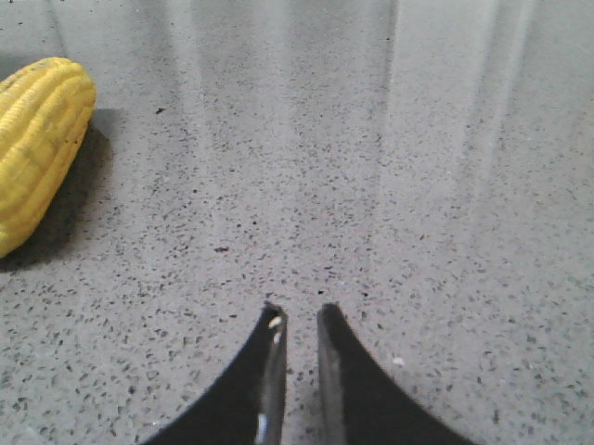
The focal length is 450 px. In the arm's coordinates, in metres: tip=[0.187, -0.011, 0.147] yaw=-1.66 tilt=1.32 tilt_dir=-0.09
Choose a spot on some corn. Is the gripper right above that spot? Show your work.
Corn: at (48, 97)
Spot straight below the gripper: (303, 416)
Offset right in the image ≈ -0.125 m
Offset up in the image ≈ 0.146 m
Image right, in the arm's axes = (cos(yaw), sin(yaw)) = (cos(-1.66), sin(-1.66)) = (-0.089, -0.996)
Image up, in the arm's axes = (-sin(yaw), cos(yaw)) = (0.996, -0.089)
Move = offset right · image right + offset up · image up = -0.125 · (-0.089, -0.996) + 0.146 · (0.996, -0.089) = (0.157, 0.112) m
New position = tip + move = (0.187, -0.011) + (0.157, 0.112) = (0.344, 0.101) m
Length of the move = √(0.157² + 0.112²) = 0.193 m
Lined up (within 0.02 m)? 0.193 ≥ 0.02, so no
